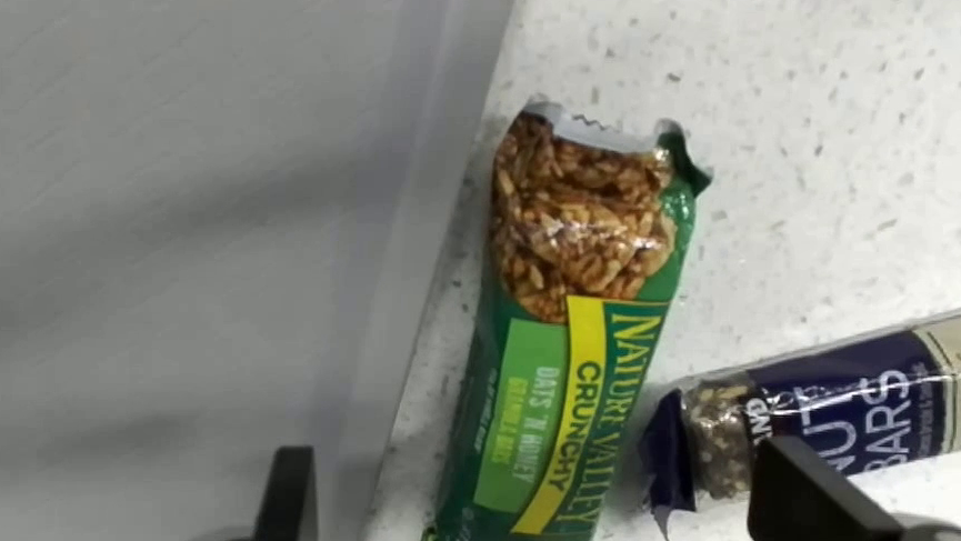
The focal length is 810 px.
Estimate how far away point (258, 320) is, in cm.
20.2
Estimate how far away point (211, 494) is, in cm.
23.0
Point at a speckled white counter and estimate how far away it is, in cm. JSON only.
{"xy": [841, 126], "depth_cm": 17.8}
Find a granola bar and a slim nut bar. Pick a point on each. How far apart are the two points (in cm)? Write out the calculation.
Granola bar: at (570, 358), depth: about 17.9 cm
Slim nut bar: at (874, 392), depth: about 19.1 cm
Gap across the image: about 7.5 cm
Depth gap = 19.1 - 17.9 = 1.2 cm
Straight-line distance = sqrt(gap across the image^2 + depth gap^2) = sqrt(7.5^2 + 1.2^2) = 7.6 cm
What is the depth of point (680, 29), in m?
0.169
